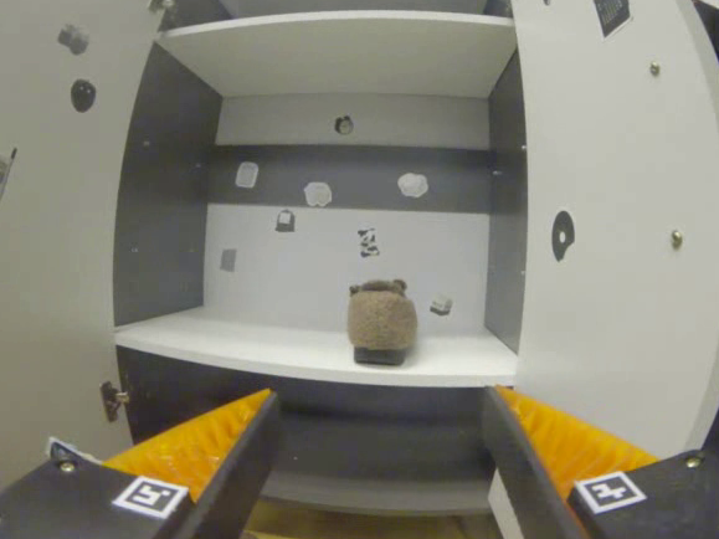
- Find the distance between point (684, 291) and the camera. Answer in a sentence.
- Measured from the camera, point (684, 291) is 13.4 centimeters away.
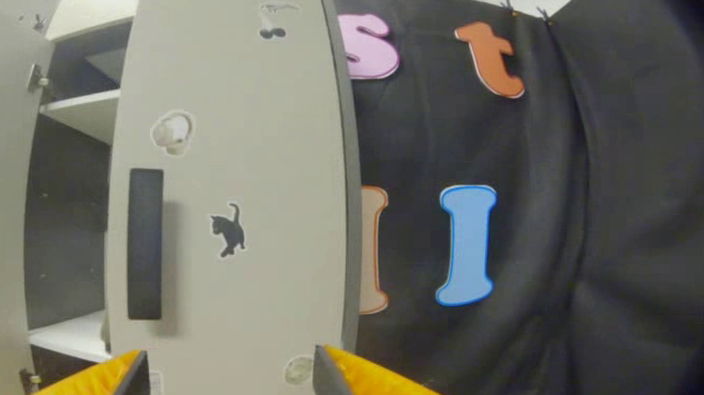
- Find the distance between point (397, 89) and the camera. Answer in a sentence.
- Measured from the camera, point (397, 89) is 81.6 centimeters away.
